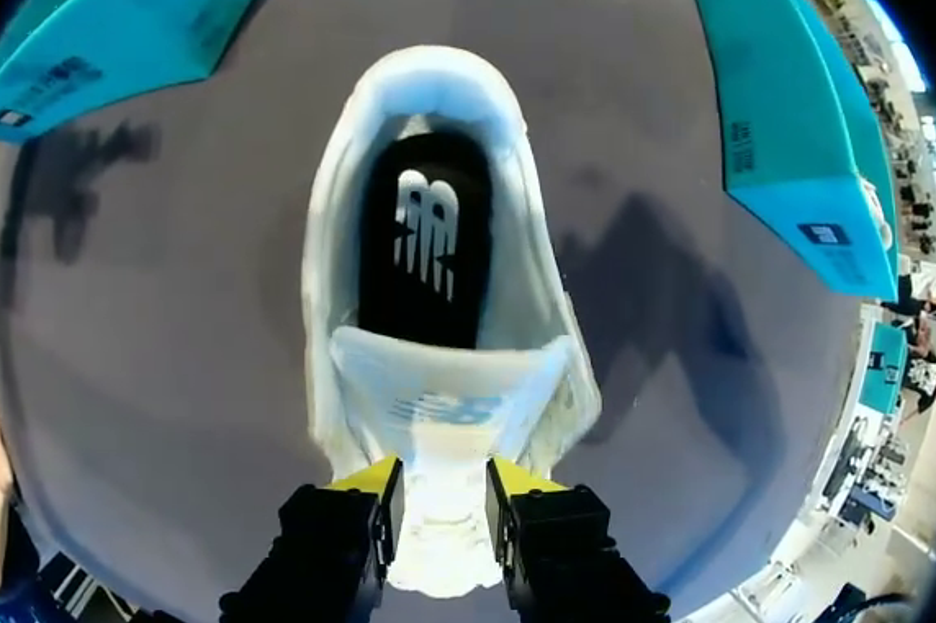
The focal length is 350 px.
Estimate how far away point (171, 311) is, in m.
0.175
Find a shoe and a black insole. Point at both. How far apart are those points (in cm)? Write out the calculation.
Shoe: pixel (447, 362), depth ≈ 10.8 cm
Black insole: pixel (426, 244), depth ≈ 15.1 cm
Offset across the image ≈ 5.0 cm
Depth offset = 15.1 − 10.8 = 4.3 cm
Distance = √(offset across the image² + depth offset²) = √(5.0² + 4.3²) = 6.6 cm
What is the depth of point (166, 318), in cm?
17.6
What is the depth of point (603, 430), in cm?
22.9
